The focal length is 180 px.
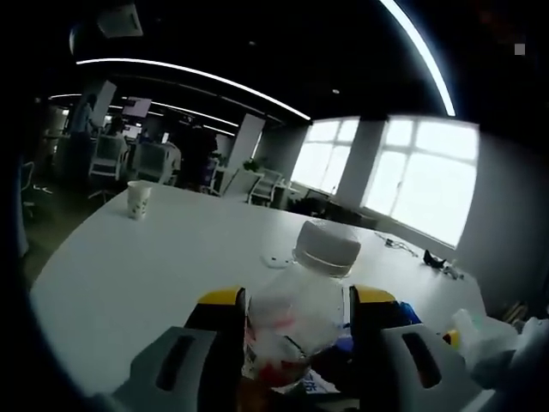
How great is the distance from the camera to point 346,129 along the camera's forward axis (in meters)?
3.552

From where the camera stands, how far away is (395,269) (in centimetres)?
64.0

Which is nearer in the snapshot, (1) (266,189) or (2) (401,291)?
(2) (401,291)

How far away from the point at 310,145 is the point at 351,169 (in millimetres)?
1644

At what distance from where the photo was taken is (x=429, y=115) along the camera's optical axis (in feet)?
6.358

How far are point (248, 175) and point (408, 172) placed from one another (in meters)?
2.284

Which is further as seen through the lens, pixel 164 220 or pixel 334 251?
pixel 164 220

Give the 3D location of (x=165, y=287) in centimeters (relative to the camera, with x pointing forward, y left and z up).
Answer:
(19.9, 18.4, -11.1)

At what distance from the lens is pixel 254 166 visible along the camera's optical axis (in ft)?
11.255

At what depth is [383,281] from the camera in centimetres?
48.7

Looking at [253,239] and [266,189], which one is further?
[266,189]

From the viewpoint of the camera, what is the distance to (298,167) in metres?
4.587

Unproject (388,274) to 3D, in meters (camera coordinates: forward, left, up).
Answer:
(0.559, -0.347, -0.228)

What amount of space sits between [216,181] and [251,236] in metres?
2.682

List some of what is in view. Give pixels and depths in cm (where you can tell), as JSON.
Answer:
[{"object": "tabletop", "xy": [171, 258], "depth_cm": 27.0}, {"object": "clear bottle", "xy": [296, 326]}, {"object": "patterned paper cup", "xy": [138, 199], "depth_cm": 32.0}, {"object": "table", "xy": [129, 267]}]

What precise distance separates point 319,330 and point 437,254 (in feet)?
8.187

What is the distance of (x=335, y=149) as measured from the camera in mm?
3701

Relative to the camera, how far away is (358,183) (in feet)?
9.871
